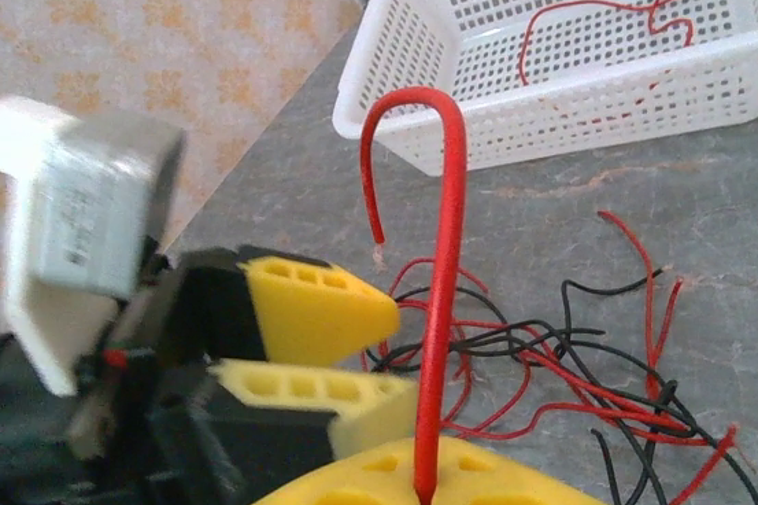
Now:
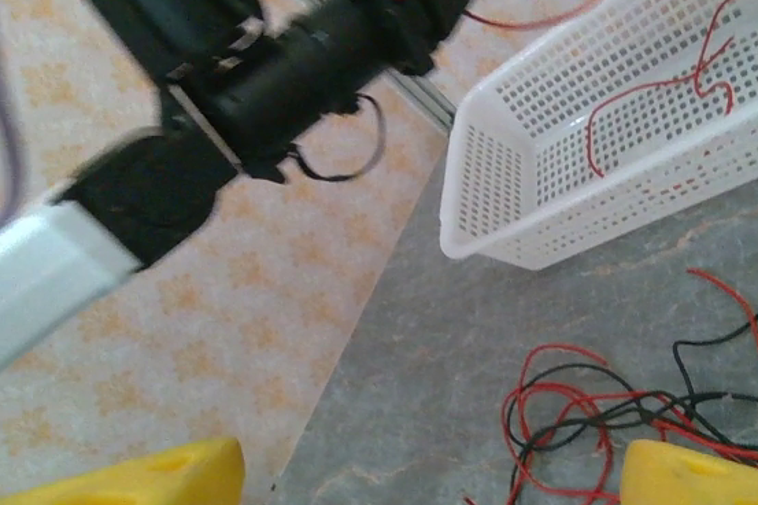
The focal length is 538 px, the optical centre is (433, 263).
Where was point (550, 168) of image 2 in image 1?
[473, 69]
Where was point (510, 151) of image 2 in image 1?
[433, 38]
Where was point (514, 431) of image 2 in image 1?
[371, 345]
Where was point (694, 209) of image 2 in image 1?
[615, 149]
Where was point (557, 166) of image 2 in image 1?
[481, 69]
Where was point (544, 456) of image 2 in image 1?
[398, 376]
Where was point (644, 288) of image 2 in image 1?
[545, 221]
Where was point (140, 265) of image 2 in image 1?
moved
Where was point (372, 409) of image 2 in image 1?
hidden
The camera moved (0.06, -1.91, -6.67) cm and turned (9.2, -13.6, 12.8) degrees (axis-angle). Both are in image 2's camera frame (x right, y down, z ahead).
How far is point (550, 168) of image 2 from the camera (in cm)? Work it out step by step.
In image 1: (473, 69)
Lens distortion: small
Corrected for the turn = (473, 69) rotated by (-9.2, 13.6, -12.8) degrees = (565, 138)
Parallax in y = 138 - 168 = -30 px
Pixels from centre = 138 - 263 = -125 px
Depth = (focal length * move down - pixels from centre * move ahead) / parallax = (538 * (-1.91) - (-125) * (-6.67)) / (-30) = (-1027.58 - 833.75) / (-30) = -1861.33 / (-30) = 62.0 cm
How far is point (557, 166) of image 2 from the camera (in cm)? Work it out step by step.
In image 1: (481, 69)
Lens distortion: small
Corrected for the turn = (481, 69) rotated by (-9.2, 13.6, -12.8) degrees = (573, 136)
Parallax in y = 136 - 166 = -30 px
Pixels from centre = 136 - 263 = -127 px
Depth = (focal length * move down - pixels from centre * move ahead) / parallax = (538 * (-1.91) - (-127) * (-6.67)) / (-30) = (-1027.58 - 847.09) / (-30) = -1874.67 / (-30) = 62.5 cm
